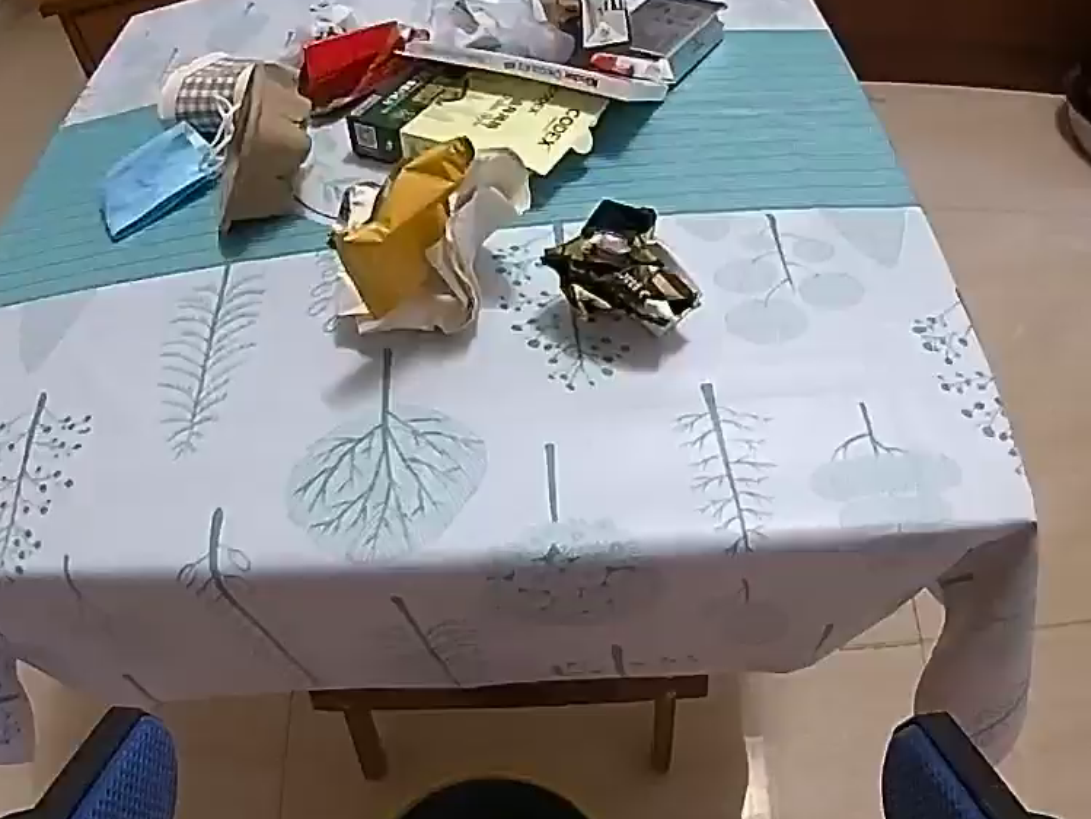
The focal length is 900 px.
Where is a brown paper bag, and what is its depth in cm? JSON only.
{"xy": [264, 143], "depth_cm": 50.3}
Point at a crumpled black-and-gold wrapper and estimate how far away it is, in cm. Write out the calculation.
Position in the image: (621, 279)
Opposite edges: (587, 221), (660, 332)
Span in pixels = √((660 - 587)² + (332 - 221)²) = 133 px
Physical span ≈ 6.8 cm
Depth = focal length × physical span / span in pixels = 900 × 6.8 / 133 = 46.0 cm
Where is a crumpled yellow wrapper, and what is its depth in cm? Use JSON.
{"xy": [410, 238], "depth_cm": 42.2}
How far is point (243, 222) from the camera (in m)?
0.559
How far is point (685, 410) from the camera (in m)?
0.448
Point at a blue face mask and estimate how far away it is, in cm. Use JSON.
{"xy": [155, 179], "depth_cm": 56.9}
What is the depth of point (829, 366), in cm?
45.8
